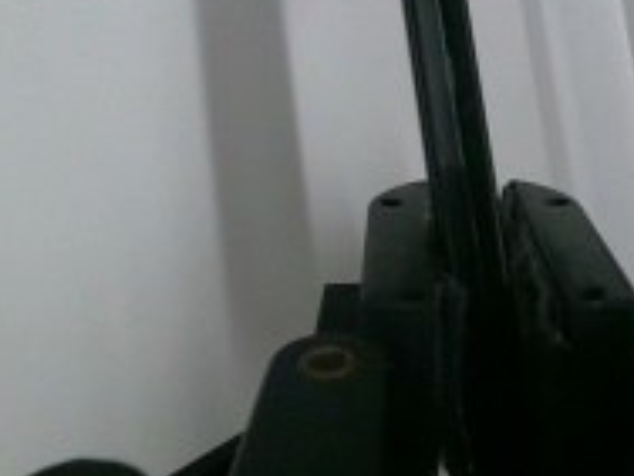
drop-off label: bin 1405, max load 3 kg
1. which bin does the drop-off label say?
The label says bin 1405.
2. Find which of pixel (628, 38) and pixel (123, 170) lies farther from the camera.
pixel (628, 38)
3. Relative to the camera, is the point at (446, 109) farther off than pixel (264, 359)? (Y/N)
N
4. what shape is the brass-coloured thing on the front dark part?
It's a small ring that looks oval from this angle.
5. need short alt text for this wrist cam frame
Dark gripper against a pale backdrop
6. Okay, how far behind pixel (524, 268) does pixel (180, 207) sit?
roughly 172 millimeters
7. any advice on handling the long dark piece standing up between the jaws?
Keep a steady grip on it and move slowly so it doesn't tilt or knock into anything.
